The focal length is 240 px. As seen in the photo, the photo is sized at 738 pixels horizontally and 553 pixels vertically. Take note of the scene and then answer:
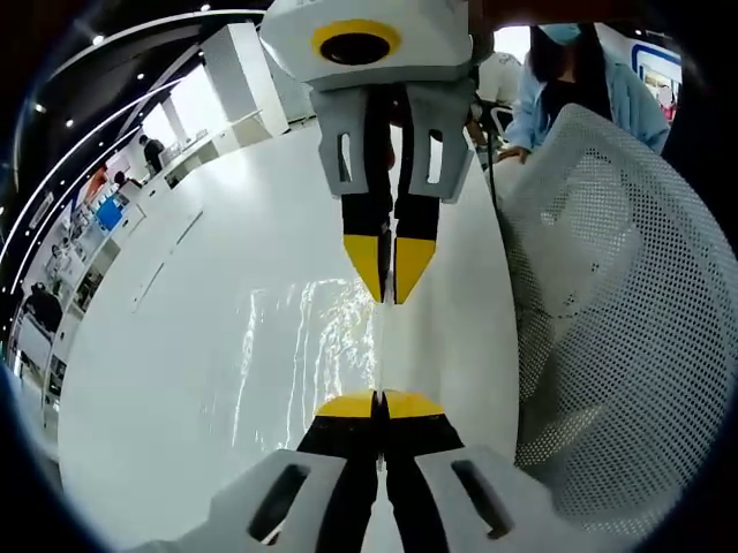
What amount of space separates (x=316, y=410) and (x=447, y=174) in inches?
6.91

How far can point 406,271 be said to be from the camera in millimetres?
139

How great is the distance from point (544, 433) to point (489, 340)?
3.45 inches

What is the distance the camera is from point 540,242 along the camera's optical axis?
0.621 feet

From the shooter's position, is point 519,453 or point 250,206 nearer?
point 519,453

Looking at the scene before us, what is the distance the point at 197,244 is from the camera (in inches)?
13.89

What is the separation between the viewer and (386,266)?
155mm

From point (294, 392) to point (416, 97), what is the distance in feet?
0.685

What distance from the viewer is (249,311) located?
23.0 centimetres

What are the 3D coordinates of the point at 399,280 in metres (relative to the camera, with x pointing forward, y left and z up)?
(0.143, -0.014, -0.001)

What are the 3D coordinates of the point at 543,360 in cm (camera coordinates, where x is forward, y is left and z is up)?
(14.7, -12.8, -6.2)

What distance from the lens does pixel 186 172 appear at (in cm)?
227.1

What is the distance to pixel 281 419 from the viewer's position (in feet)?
0.509

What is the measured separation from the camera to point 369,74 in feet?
0.268

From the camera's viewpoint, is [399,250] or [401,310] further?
[401,310]

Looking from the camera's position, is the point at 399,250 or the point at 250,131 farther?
the point at 250,131

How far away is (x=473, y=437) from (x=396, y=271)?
121 millimetres
